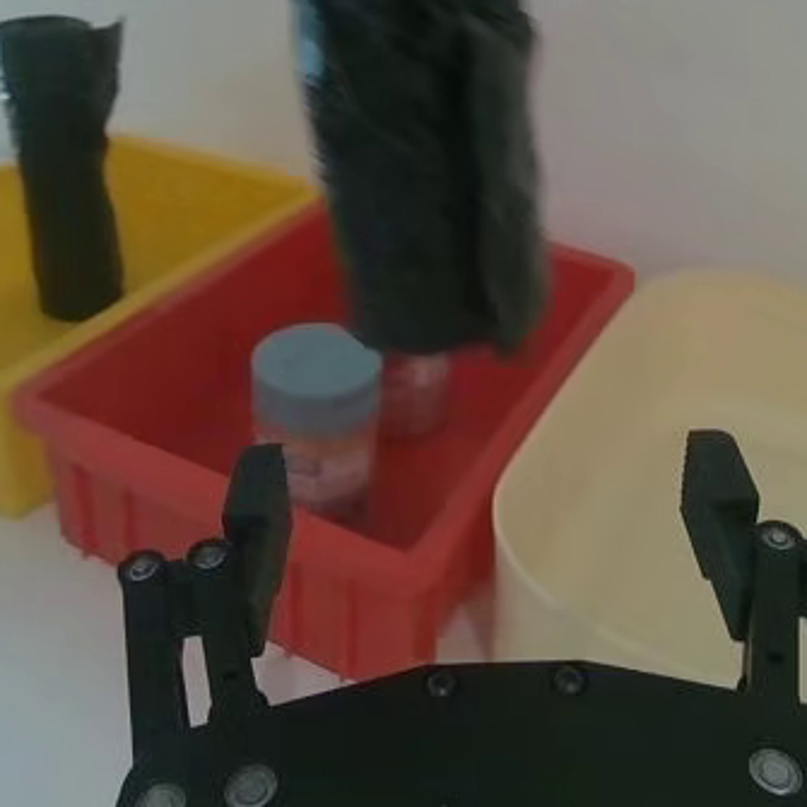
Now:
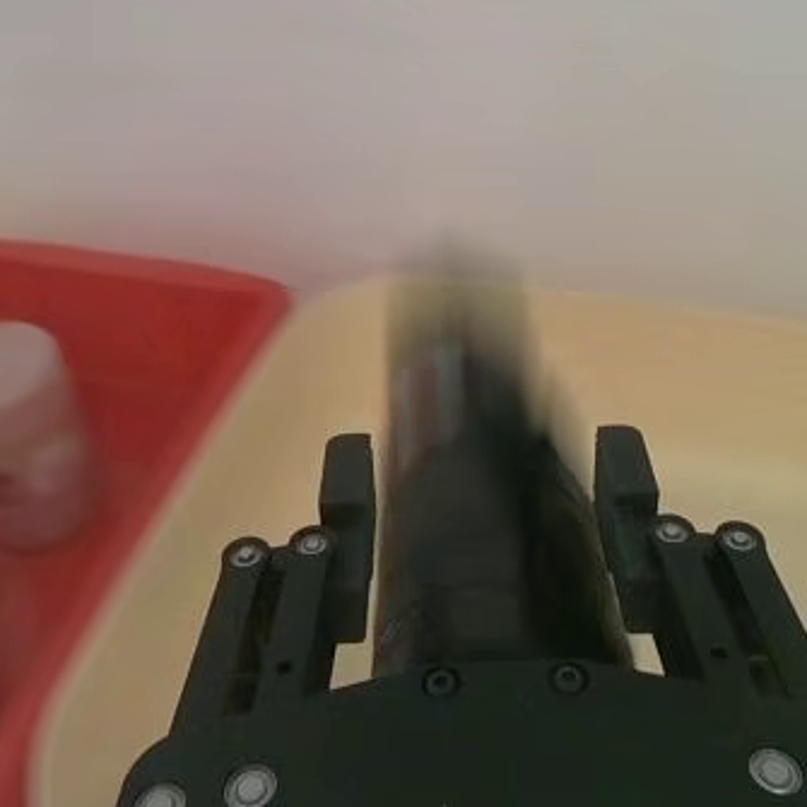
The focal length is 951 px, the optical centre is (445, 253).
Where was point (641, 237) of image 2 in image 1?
out of view
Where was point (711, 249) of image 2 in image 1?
out of view
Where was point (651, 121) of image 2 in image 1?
out of view
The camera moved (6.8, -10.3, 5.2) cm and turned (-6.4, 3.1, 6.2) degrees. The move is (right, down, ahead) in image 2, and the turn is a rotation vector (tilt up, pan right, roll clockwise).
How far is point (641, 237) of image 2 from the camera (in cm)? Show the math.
Same point in image 1: out of view, so can't triangulate
Depth by eye ≈ 44.1 cm
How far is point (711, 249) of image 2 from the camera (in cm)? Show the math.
Same point in image 1: out of view, so can't triangulate
Depth by eye ≈ 43.1 cm
